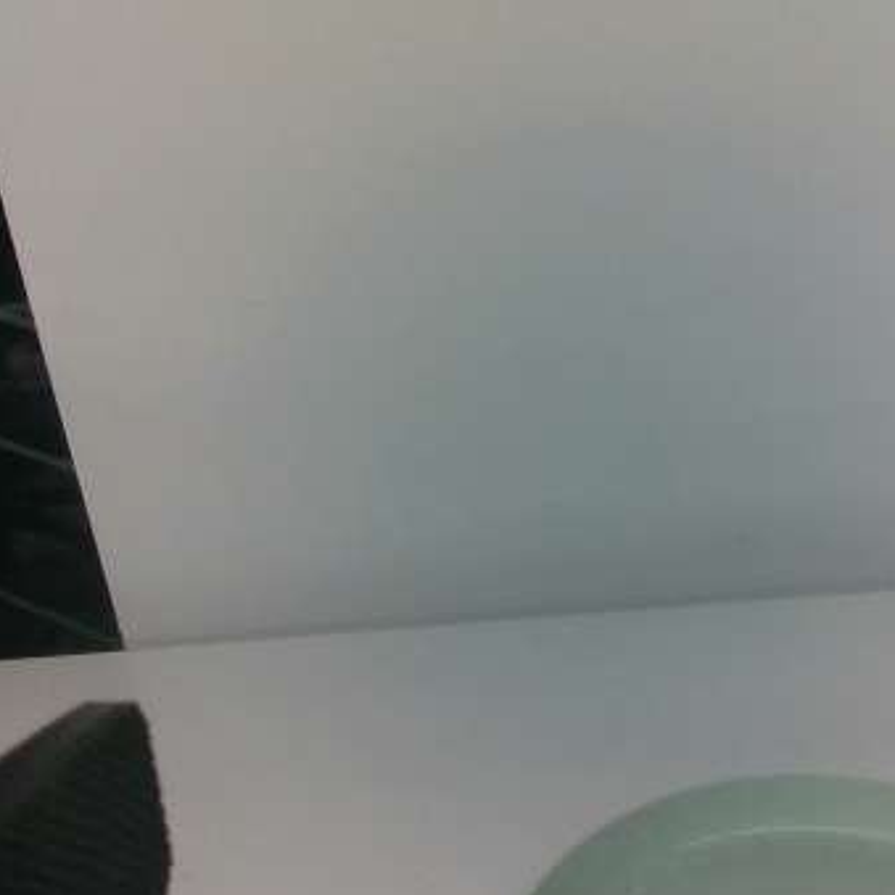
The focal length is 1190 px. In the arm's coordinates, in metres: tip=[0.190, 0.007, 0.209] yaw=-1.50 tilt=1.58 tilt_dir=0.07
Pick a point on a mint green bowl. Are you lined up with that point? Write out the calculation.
Mint green bowl: pixel (814, 861)
Where the gripper would land if it went straight down: below the picture
Gap right in the picture ≈ 0.060 m
Gap up in the picture ≈ 0.228 m
Picture right, in the arm's axes = (cos(yaw), sin(yaw)) = (cos(-1.50), sin(-1.50)) = (0.071, -0.997)
Picture up, in the arm's axes = (-sin(yaw), cos(yaw)) = (0.997, 0.071)
Move = gap right · picture right + gap up · picture up = 0.060 · (0.071, -0.997) + 0.228 · (0.997, 0.071) = (0.232, -0.044) m
Target = tip + move = (0.190, 0.007) + (0.232, -0.044) = (0.422, -0.037) m
Length of the move = √(0.232² + (-0.044)²) = 0.236 m
Lined up (within 0.02 m)? 0.236 ≥ 0.02, so no
